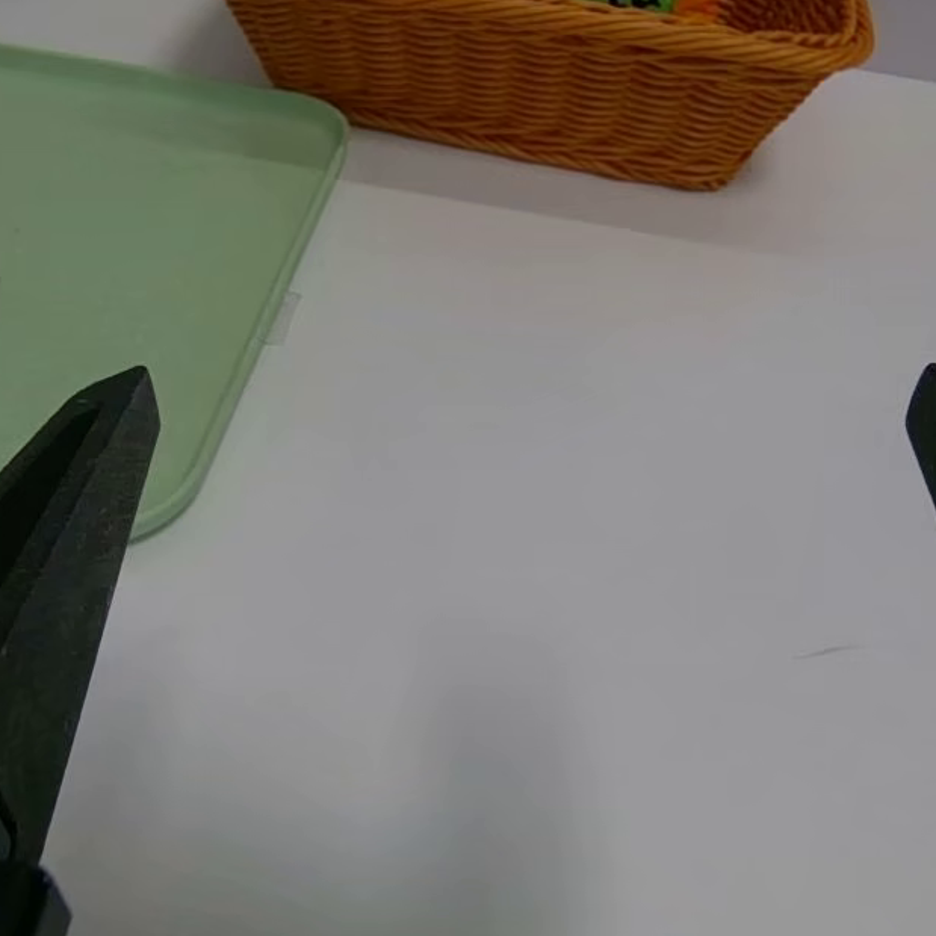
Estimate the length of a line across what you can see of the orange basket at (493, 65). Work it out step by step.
Physical span ≈ 26.2 cm
Edge pixels: (248, 39), (871, 39)
Span in the image = 871 − 248 = 623 px
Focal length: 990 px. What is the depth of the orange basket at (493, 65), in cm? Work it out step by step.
Depth = focal length × physical span ÷ span in the image = 990 × 26.2 ÷ 623 = 41.6 cm
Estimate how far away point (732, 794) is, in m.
0.257
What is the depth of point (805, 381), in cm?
37.8
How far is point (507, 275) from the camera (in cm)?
40.4
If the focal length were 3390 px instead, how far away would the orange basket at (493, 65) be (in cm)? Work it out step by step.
Depth = focal length × physical span ÷ span in the image = 3390 × 26.2 ÷ 623 = 142.6 cm
